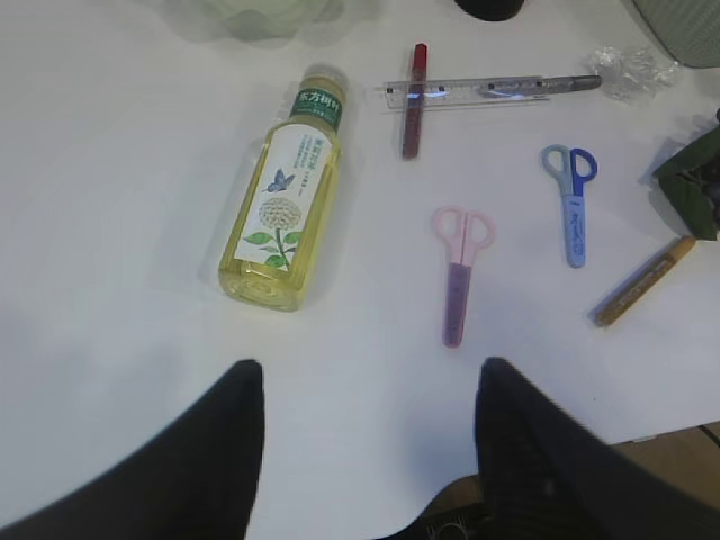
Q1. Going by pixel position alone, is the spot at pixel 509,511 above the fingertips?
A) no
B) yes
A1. A

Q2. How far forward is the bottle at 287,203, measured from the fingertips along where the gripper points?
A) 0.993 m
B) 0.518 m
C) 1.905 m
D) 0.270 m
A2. D

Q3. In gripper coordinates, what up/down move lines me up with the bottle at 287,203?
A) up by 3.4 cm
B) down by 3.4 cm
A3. B

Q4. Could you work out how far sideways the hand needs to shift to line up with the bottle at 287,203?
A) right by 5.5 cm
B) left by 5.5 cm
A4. B

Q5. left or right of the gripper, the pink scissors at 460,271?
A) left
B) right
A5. B

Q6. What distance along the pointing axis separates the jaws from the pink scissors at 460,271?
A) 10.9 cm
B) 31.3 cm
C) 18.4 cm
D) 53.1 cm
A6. B

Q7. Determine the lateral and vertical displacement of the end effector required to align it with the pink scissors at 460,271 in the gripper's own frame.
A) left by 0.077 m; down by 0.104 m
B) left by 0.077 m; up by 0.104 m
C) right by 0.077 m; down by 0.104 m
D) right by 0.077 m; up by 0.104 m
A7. C

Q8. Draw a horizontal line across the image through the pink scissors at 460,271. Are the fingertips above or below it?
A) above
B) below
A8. B

